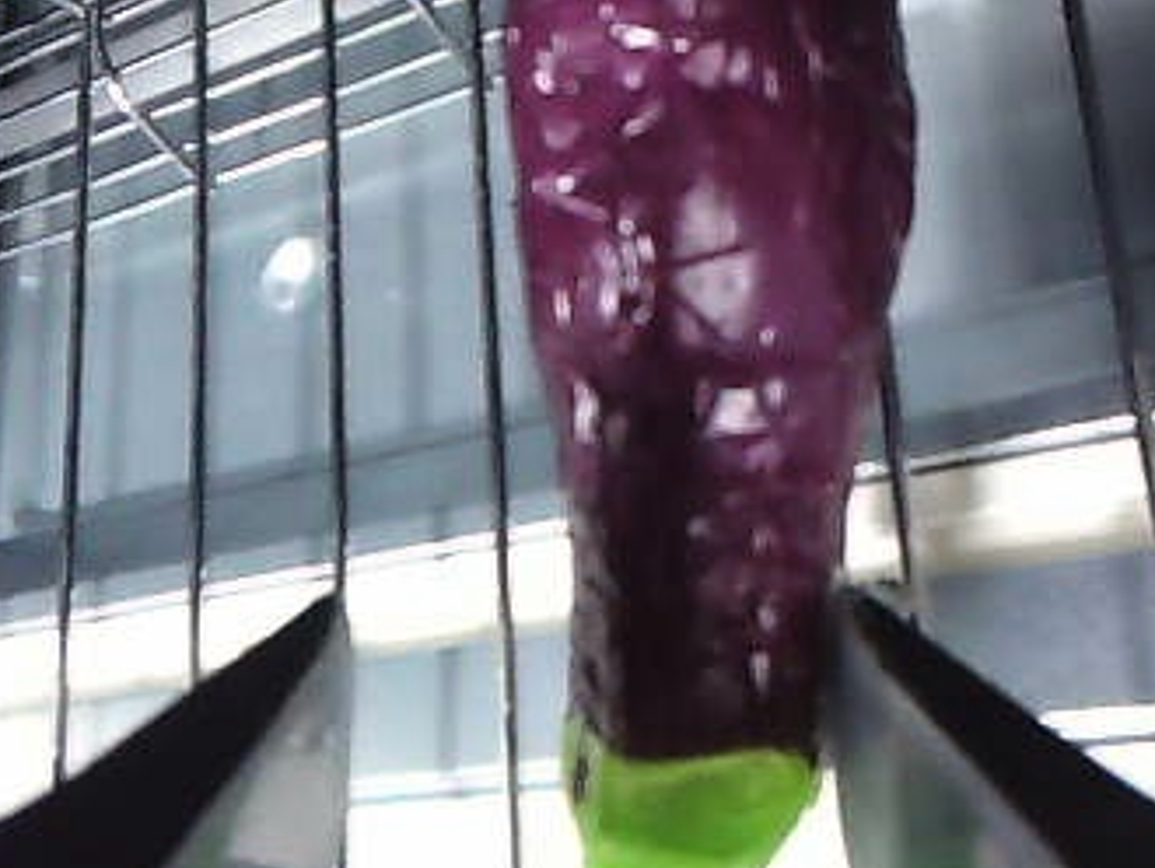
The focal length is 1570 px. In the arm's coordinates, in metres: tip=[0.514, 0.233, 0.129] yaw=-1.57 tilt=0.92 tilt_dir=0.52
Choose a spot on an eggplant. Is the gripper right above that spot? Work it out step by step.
Eggplant: pixel (712, 229)
Going straight down, the gripper lands at: (600, 632)
Error right in the picture ~ 0.027 m
Error up in the picture ~ 0.019 m
Picture right, in the arm's axes = (cos(yaw), sin(yaw)) = (cos(-1.57), sin(-1.57)) = (0.001, -1.000)
Picture up, in the arm's axes = (-sin(yaw), cos(yaw)) = (1.000, 0.001)
Move = error right * picture right + error up * picture up = 0.027 * (0.001, -1.000) + 0.019 * (1.000, 0.001) = (0.019, -0.027) m
Target = tip + move = (0.514, 0.233) + (0.019, -0.027) = (0.533, 0.206) m
Distance to move = sqrt(0.019**2 + (-0.027)**2) = 0.033 m
Lined up (within 0.02 m)? 0.033 >= 0.02, so no
